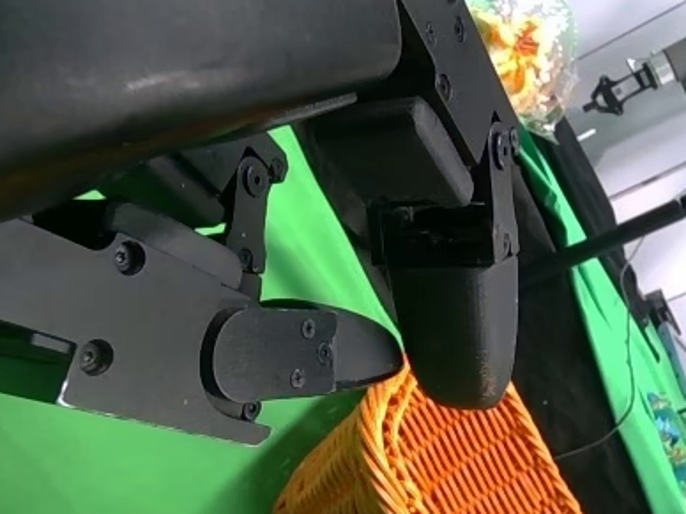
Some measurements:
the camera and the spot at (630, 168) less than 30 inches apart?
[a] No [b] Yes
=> [a]
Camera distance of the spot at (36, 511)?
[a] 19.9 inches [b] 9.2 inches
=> [b]
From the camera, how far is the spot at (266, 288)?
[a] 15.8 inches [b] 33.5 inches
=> [a]
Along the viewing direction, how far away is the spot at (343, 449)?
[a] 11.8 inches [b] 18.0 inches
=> [a]
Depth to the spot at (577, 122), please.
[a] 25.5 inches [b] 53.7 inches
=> [b]
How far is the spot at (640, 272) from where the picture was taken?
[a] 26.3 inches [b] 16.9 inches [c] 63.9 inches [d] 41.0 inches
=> [c]
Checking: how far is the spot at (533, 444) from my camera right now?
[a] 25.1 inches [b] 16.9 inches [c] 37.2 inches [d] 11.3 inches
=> [b]
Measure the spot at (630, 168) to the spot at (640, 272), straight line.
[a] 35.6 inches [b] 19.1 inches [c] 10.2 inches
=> [c]
